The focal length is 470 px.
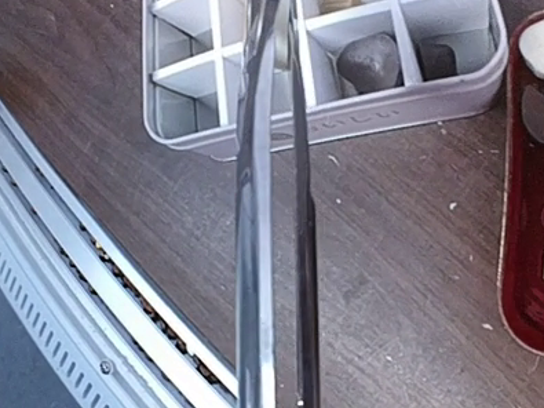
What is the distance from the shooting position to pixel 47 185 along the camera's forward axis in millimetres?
357

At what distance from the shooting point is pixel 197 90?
266 mm

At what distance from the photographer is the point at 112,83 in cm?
33.1

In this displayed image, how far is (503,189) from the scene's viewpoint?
0.707 ft

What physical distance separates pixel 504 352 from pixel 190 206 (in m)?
0.203

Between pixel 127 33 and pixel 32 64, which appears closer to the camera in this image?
pixel 127 33

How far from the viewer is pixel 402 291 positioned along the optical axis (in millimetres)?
234

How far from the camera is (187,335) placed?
0.947 ft

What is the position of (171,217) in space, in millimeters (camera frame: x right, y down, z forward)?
(-65, 8, 299)

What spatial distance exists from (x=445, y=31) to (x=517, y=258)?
118 mm

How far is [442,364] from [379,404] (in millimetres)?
42

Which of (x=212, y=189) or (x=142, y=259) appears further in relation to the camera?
(x=142, y=259)

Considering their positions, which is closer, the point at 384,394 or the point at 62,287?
the point at 384,394

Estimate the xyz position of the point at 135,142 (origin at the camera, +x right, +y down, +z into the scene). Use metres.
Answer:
(-0.095, -0.043, 0.316)

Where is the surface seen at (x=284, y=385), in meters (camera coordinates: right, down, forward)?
(0.007, 0.105, 0.258)

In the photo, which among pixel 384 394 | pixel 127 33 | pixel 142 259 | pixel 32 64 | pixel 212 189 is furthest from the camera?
pixel 32 64

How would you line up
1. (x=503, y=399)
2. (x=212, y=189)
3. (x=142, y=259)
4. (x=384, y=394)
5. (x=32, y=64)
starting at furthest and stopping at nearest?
(x=32, y=64) > (x=142, y=259) > (x=212, y=189) > (x=384, y=394) > (x=503, y=399)

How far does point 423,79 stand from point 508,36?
0.066 metres

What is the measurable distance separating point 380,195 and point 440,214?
33 mm

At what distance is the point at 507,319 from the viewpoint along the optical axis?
193mm

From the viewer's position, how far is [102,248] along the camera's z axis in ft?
1.076

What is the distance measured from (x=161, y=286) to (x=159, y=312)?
1.8 cm

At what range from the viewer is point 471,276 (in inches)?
8.64
